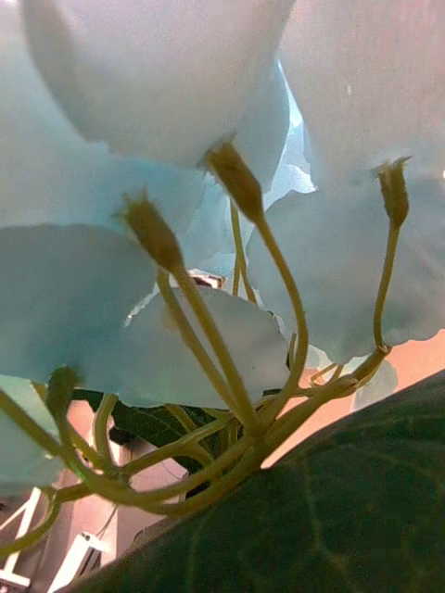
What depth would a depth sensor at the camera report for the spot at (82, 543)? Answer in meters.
~2.17 m.
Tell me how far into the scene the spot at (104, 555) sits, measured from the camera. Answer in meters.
~2.01 m.
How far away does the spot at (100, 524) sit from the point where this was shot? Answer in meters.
~2.23 m.
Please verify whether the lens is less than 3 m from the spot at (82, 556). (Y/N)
Y.
